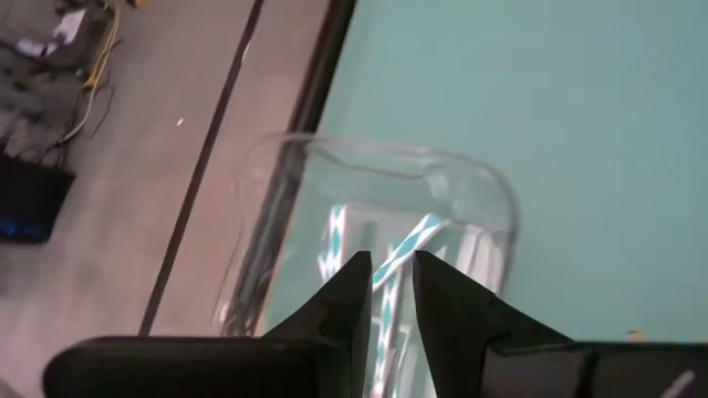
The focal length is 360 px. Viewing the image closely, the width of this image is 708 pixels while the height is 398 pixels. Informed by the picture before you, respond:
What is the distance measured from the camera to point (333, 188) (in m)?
0.320

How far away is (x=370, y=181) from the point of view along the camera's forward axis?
306 millimetres

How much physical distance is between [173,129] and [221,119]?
34.6cm

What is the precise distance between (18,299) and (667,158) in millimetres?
2963

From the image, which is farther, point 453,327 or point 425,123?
point 425,123

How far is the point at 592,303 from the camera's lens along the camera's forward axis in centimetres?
21.7

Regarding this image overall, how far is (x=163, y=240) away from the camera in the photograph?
168.9cm

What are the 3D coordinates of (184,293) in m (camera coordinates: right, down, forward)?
(-0.753, 0.395, 1.549)

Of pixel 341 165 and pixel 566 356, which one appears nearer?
pixel 566 356

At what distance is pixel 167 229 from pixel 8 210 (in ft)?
3.519

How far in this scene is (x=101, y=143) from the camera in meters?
2.147

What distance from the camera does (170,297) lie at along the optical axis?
157.4 centimetres

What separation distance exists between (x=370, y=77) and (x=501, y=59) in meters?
0.115

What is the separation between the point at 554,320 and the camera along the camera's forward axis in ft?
0.733

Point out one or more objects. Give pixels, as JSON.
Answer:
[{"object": "clear tray", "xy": [376, 210]}]

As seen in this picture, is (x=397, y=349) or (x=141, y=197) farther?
(x=141, y=197)

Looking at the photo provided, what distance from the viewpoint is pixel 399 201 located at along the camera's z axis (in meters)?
0.289

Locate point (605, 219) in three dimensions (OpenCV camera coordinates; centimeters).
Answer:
(15.8, 1.1, 22.5)
